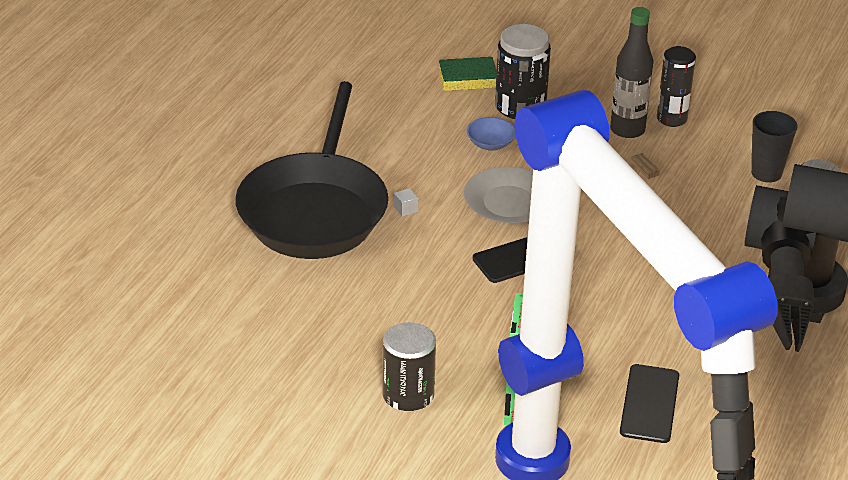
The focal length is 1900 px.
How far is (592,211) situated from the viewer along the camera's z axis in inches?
119.58

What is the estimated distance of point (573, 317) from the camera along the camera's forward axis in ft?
9.309

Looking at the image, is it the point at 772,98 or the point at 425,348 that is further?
the point at 772,98

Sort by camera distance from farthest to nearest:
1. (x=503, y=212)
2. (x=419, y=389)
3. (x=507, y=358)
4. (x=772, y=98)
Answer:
(x=772, y=98) → (x=503, y=212) → (x=419, y=389) → (x=507, y=358)

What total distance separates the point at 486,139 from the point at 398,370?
0.668 meters

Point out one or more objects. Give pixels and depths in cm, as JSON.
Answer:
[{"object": "pan", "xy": [313, 198], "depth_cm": 304.1}, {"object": "jar", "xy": [522, 68], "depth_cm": 315.5}]

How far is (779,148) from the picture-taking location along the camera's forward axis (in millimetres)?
3054

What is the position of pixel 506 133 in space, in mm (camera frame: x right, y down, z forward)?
(138, -178, 3179)

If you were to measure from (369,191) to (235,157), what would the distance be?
25.1 centimetres

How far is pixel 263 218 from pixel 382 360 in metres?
0.375

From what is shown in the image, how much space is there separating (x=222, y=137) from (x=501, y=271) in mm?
572

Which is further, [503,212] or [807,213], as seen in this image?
[503,212]

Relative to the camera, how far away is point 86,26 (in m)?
3.424

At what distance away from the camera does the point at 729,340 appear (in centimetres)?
207.3

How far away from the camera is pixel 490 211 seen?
9.924 feet

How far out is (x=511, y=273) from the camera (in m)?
2.901

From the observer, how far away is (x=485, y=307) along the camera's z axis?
2851mm

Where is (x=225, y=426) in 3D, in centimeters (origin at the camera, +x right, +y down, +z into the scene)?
(-27.7, 26.0, 264.4)
